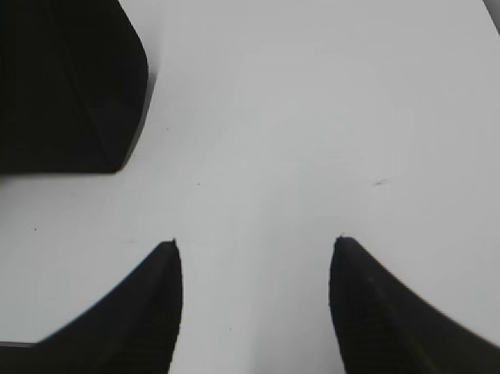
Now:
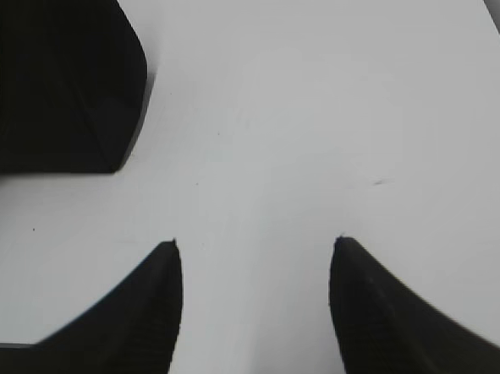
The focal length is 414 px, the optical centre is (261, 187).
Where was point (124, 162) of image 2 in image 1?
[126, 162]
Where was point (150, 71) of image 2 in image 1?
[151, 72]
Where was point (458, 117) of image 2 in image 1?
[458, 118]
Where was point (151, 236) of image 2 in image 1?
[151, 236]
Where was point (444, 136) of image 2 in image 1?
[444, 137]
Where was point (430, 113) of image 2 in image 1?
[430, 114]
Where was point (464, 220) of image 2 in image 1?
[463, 221]
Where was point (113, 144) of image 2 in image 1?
[114, 144]
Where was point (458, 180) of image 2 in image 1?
[458, 180]
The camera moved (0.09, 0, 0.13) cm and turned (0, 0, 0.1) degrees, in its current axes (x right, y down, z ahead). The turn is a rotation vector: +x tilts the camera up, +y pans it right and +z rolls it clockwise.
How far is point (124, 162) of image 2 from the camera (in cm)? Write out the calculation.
Match in image 1: (126, 162)
Lens distortion: small
Corrected for the turn = (126, 162) rotated by (0, 0, -0.1) degrees = (126, 162)
Disparity in x = 126 - 124 = 2 px, too small to triangulate
Estimated depth ≈ 44.4 cm
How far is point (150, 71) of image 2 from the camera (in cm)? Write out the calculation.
Match in image 1: (151, 72)
Lens distortion: small
Corrected for the turn = (151, 72) rotated by (0, 0, -0.1) degrees = (151, 72)
Disparity in x = 151 - 150 = 1 px, too small to triangulate
Estimated depth ≈ 53.4 cm
